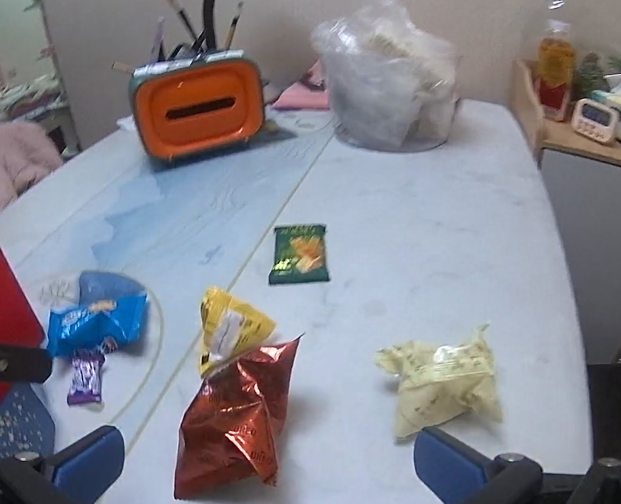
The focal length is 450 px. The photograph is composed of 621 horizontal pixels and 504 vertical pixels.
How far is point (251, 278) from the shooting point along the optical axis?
41.1cm

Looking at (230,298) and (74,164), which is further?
(74,164)

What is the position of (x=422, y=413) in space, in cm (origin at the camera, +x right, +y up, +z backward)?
(7.0, -9.6, -25.6)

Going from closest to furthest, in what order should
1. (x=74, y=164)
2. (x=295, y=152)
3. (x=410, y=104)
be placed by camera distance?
(x=410, y=104) < (x=295, y=152) < (x=74, y=164)

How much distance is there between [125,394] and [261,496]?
13.5cm

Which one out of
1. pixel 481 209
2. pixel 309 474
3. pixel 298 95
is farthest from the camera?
pixel 298 95

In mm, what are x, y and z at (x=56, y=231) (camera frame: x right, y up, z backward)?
(-327, 37, -524)

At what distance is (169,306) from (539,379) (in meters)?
0.311

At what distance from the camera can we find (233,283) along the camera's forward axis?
406 millimetres

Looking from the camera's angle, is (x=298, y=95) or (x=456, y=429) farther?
(x=298, y=95)

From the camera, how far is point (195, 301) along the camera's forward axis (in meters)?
0.389

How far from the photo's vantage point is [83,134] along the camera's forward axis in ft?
4.270

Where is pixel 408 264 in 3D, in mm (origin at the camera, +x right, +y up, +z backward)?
(91, -10, -415)

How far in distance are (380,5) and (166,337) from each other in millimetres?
605

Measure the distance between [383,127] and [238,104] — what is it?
0.208 meters

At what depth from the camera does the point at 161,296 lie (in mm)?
396

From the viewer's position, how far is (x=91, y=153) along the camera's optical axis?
29.95 inches

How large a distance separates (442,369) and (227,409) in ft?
0.417

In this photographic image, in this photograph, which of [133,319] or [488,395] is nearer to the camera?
[488,395]

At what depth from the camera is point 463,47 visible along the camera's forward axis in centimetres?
86.7

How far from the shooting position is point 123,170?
66.7 centimetres

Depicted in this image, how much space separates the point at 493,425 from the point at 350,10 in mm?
912

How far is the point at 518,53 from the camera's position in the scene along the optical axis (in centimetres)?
81.8
